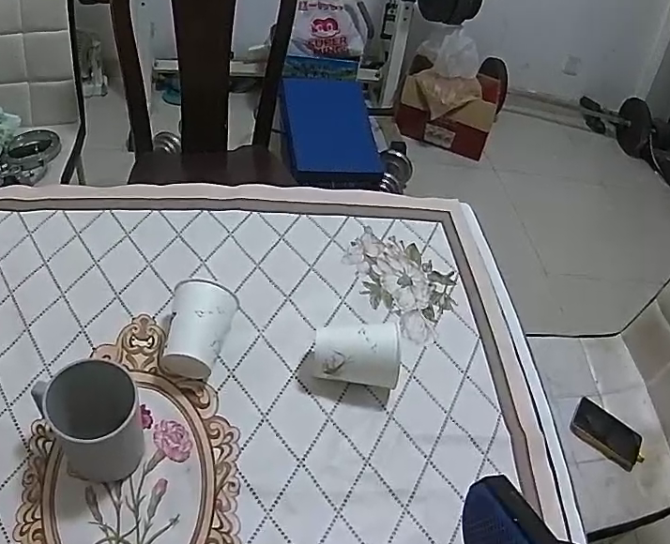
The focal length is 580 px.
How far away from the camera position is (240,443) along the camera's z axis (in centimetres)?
54.7

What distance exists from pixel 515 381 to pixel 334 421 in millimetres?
234

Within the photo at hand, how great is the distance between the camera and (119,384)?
0.473 m

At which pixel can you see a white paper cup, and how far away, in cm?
(355, 355), 58.2 cm

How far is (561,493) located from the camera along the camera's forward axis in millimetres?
567

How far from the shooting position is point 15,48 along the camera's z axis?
4.033 ft

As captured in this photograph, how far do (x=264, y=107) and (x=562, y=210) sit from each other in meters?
1.384

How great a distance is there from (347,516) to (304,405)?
0.128m

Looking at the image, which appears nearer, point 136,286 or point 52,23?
point 136,286

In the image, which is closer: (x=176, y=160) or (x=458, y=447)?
(x=458, y=447)

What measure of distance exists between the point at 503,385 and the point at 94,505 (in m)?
0.467

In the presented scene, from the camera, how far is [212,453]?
0.533 meters

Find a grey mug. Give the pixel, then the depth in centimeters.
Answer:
(92, 420), 48.1 centimeters

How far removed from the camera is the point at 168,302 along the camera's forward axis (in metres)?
0.651

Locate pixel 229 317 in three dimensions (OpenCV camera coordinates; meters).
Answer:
(-0.110, 0.047, 0.597)

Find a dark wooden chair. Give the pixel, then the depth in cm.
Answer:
[203,71], 127.0 cm

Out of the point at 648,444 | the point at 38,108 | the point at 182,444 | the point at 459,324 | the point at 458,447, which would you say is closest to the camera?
the point at 182,444

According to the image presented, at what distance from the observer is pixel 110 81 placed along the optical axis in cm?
230.4

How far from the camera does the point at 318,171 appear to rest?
176.3cm

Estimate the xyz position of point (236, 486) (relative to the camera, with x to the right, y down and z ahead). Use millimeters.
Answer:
(-89, 202, 514)
